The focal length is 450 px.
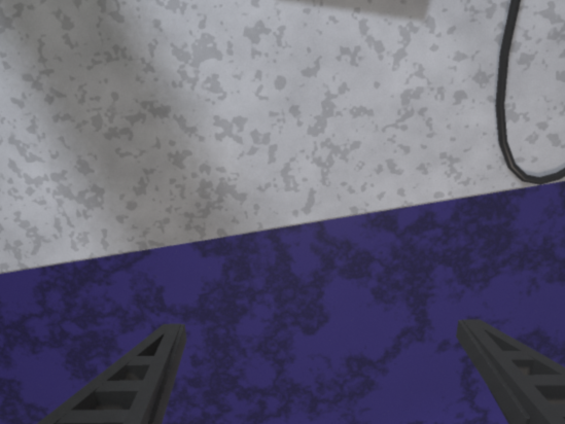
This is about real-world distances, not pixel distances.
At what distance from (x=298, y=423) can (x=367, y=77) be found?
134.5 cm

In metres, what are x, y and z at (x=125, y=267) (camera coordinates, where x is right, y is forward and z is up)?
(-0.435, 1.217, -0.152)

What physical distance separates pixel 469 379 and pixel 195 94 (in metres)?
1.377

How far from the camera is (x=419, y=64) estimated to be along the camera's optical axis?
0.327 meters

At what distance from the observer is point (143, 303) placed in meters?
1.257

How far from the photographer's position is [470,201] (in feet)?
3.887

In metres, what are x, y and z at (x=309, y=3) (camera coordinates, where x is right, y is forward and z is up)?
(0.018, 0.310, 0.144)

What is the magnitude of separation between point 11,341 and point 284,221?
1.275 metres

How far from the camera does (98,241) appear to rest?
0.365 metres

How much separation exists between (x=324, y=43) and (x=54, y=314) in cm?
123.6

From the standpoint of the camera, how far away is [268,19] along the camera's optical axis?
0.313m

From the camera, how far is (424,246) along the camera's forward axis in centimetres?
122.5

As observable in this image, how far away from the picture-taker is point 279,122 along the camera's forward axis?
33.7 centimetres

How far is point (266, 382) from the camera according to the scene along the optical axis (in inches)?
53.77

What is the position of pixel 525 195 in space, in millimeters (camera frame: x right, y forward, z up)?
(636, 1184, 44)

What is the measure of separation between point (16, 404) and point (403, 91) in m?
1.548

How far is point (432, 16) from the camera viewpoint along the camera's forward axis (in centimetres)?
31.6
